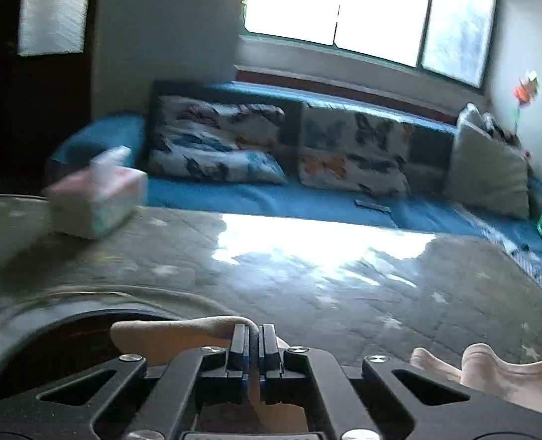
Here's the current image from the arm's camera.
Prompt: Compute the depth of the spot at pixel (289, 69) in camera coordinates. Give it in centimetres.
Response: 242.6 centimetres

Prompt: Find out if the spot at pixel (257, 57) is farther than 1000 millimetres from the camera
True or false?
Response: true

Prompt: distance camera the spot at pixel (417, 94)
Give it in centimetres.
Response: 257.5 centimetres

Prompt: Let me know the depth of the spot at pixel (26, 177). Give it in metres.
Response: 1.783 metres

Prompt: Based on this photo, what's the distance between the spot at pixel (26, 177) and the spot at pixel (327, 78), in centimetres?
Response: 206.8 centimetres

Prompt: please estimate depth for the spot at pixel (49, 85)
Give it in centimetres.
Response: 186.6 centimetres

